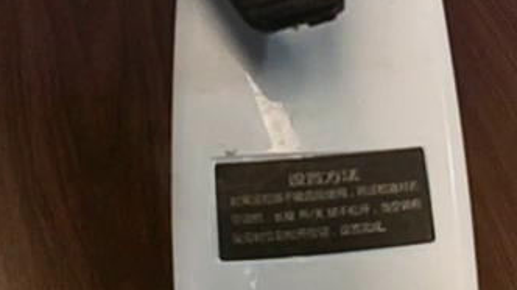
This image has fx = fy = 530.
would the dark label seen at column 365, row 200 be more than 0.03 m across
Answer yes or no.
No
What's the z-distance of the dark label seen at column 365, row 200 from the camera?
Its depth is about 8.5 cm.
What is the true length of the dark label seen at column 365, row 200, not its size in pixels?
3.5 cm.
